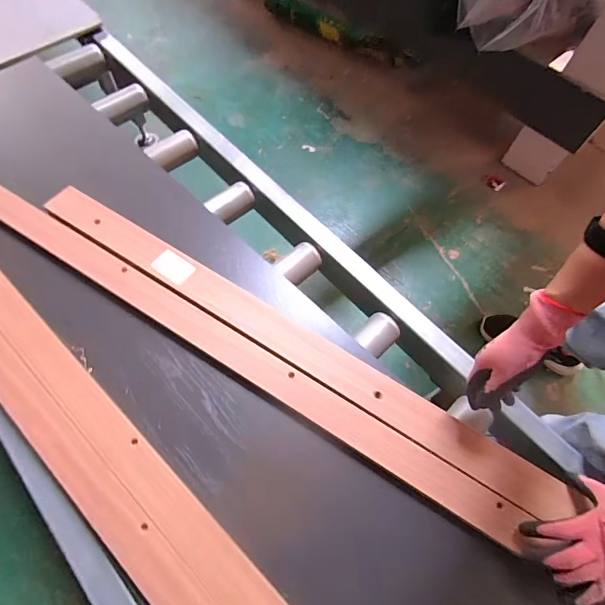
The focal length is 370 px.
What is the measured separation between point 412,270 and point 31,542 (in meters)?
1.050

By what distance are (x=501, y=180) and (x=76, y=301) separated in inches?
50.49

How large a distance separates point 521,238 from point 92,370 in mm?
1170

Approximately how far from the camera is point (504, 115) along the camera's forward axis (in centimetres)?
122.7

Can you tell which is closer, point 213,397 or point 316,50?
point 213,397

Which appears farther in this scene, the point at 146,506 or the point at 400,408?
the point at 400,408

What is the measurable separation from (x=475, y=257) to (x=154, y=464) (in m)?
0.997

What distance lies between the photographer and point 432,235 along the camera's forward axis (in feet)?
3.668

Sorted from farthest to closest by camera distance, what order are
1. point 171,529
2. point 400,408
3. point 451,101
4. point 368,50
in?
point 368,50 > point 451,101 > point 400,408 > point 171,529

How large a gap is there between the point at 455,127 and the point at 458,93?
0.103 meters

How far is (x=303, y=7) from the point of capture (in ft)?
5.100

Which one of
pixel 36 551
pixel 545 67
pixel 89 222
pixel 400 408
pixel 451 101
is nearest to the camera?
pixel 400 408

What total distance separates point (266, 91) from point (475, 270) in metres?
1.000

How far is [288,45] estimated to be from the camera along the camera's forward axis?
5.242 ft

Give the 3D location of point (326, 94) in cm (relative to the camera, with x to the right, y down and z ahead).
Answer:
(9.2, -79.5, 141.9)

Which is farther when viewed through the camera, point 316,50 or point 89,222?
point 316,50

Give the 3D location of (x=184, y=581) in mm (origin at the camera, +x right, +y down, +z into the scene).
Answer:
(-136, 322, 428)

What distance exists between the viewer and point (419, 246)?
1.095 m

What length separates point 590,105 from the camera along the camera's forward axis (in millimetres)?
1088

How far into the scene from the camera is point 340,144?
4.202 feet

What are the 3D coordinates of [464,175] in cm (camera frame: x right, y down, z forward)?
(56.8, -44.6, 129.9)

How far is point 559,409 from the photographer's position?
84.7 cm

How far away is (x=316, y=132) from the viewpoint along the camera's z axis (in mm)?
1310
